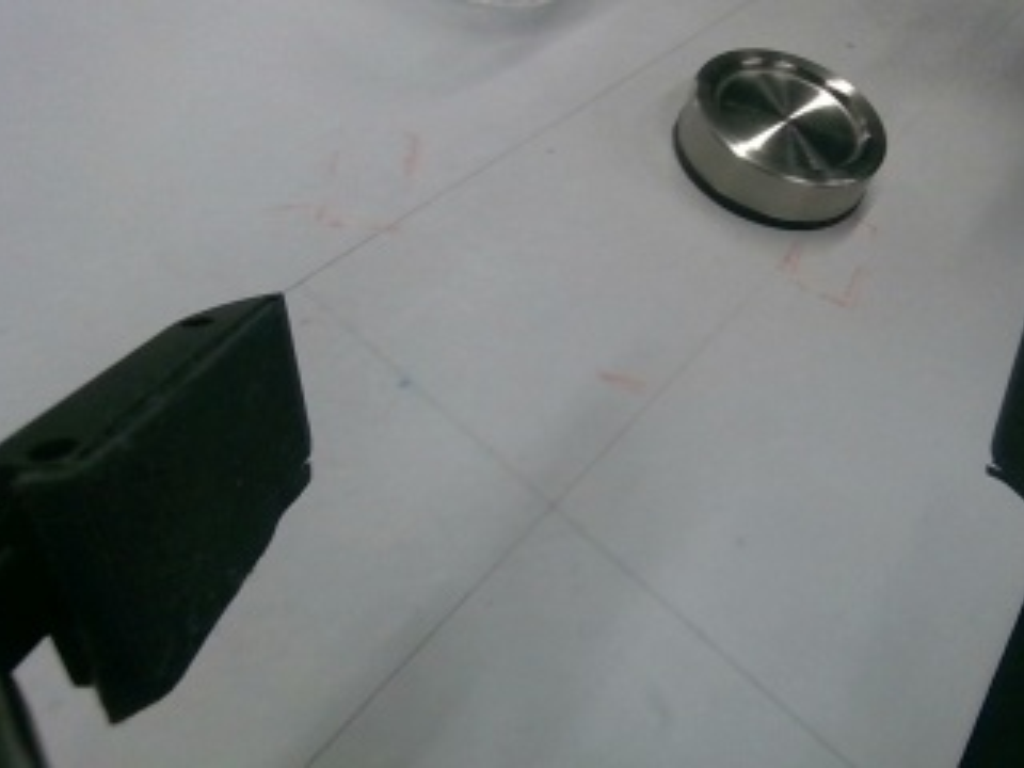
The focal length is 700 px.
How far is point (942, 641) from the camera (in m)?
0.17
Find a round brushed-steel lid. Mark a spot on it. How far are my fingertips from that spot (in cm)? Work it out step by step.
Where the fingertips would meet: at (639, 354), depth ≈ 10.8 cm
Round brushed-steel lid: at (779, 132), depth ≈ 23.5 cm
Ahead = object depth − fingertip depth = 23.5 − 10.8 = 12.7 cm
Right of the fingertips ≈ 5.3 cm
Down from the fingertips ≈ -8.1 cm
Distance = √(ahead² + right² + down²) = √(12.7² + 5.3² + (-8.1)²) = 16.0 cm
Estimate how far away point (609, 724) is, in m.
0.15
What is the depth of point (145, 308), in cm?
17.5
